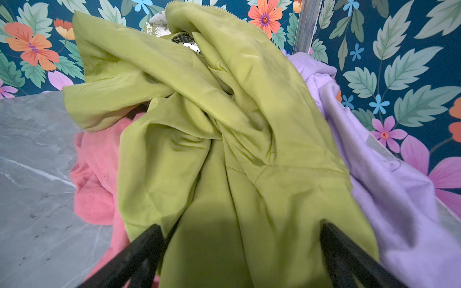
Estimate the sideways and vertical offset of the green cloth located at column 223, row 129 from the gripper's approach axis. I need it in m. 0.012 m left; 0.034 m up
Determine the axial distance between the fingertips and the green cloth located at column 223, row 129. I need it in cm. ~6.2 cm
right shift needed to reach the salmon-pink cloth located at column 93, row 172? no
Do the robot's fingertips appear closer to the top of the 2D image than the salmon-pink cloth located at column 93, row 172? no
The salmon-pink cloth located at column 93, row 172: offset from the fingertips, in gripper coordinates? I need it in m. 0.174 m left; 0.032 m down; 0.095 m forward
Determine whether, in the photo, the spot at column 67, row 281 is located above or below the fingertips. below
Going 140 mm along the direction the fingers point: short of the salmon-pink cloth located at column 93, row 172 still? no
